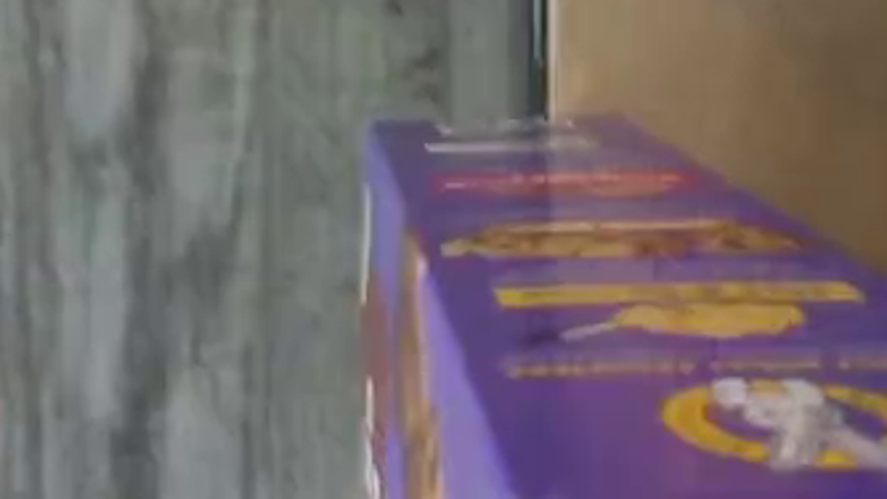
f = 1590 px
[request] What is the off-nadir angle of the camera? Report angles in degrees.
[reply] 5
